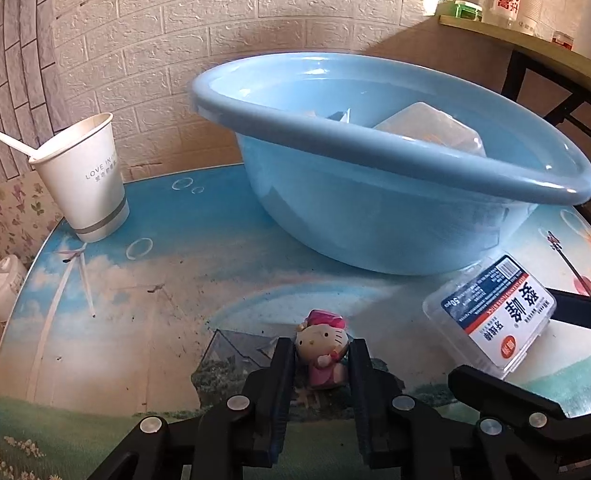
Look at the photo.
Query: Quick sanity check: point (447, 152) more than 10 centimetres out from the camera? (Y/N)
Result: N
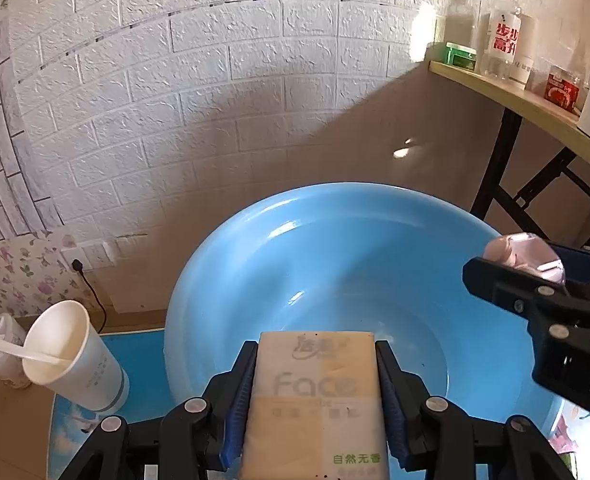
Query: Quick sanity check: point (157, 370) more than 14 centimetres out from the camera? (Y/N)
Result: Y
